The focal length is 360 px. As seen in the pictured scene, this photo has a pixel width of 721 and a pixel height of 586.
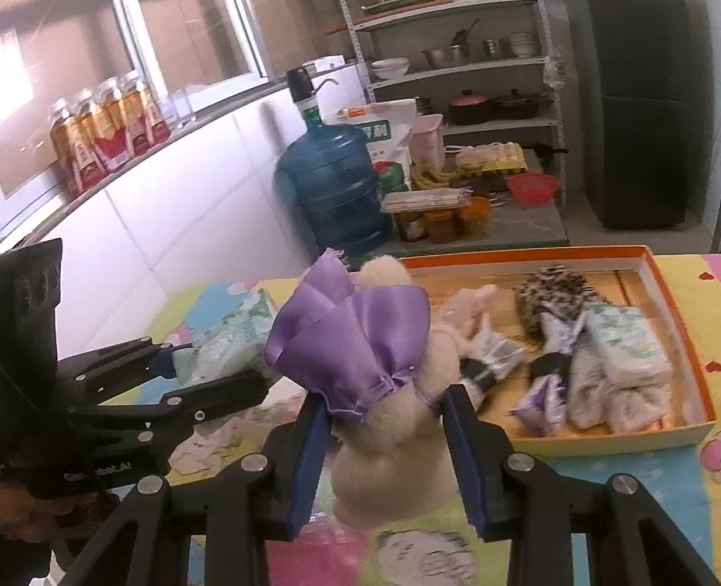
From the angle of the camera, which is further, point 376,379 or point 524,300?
point 524,300

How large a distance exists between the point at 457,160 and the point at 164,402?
142.6 centimetres

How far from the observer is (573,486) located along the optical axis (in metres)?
0.06

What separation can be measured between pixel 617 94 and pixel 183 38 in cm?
182.2

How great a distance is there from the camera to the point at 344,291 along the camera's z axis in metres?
0.12

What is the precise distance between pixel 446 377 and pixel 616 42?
6.039ft

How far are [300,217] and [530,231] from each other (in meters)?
0.72

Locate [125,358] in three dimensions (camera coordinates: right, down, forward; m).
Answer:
(-0.147, 0.039, 0.186)

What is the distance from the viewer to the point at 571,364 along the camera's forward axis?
24.3 centimetres

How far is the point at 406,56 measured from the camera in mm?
1794

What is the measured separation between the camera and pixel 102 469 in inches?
4.05

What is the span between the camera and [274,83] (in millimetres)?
1090

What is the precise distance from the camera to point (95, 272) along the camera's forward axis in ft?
1.66

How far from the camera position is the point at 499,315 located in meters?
0.34

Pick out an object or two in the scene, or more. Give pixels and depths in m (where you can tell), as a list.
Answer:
- orange-rimmed shallow box (632, 288): 0.304 m
- dark fridge (638, 89): 1.099 m
- shelf rack (451, 37): 1.655 m
- blue water jug (334, 183)
- purple satin dress (369, 375): 0.108 m

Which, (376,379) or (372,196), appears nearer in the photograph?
(376,379)

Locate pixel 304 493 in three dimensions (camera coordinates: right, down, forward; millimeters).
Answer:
(-15, 49, 78)

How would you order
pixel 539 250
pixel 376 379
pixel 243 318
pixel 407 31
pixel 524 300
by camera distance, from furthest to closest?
pixel 407 31 → pixel 539 250 → pixel 524 300 → pixel 243 318 → pixel 376 379
